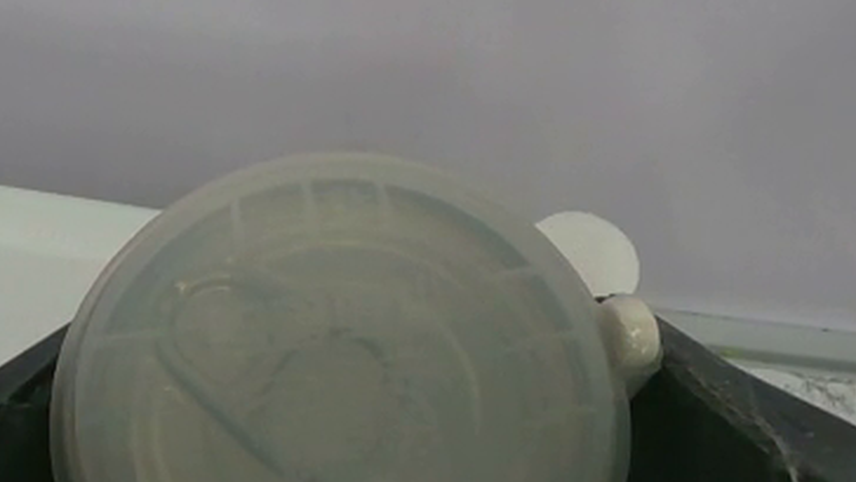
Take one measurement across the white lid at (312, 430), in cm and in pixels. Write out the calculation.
Real size ≈ 6.1 cm
Endpoints: (55, 430), (626, 430)
Apparent size = 626 − 55 = 571 px
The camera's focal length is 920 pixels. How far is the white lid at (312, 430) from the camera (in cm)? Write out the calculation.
Depth = focal length × real size ÷ apparent size = 920 × 6.1 ÷ 571 = 9.8 cm
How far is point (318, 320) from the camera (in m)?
0.098
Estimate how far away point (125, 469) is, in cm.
9.4
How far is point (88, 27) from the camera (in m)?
0.448
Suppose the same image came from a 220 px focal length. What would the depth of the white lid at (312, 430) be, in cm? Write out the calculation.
Depth = focal length × real size ÷ apparent size = 220 × 6.1 ÷ 571 = 2.4 cm
